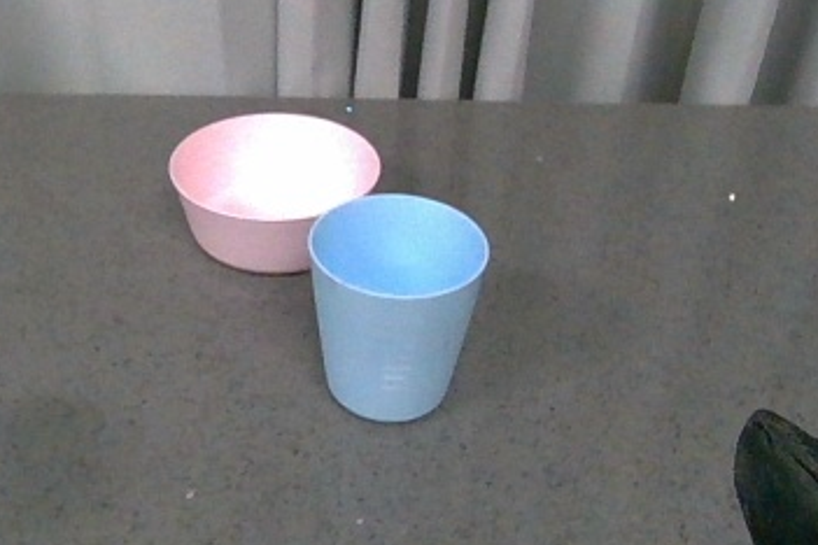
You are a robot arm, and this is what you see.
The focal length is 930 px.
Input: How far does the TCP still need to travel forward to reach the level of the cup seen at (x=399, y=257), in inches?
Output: 11.7
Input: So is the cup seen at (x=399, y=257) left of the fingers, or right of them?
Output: right
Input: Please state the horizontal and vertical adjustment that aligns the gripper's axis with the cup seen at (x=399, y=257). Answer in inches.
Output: 2.0 right, then 6.3 down
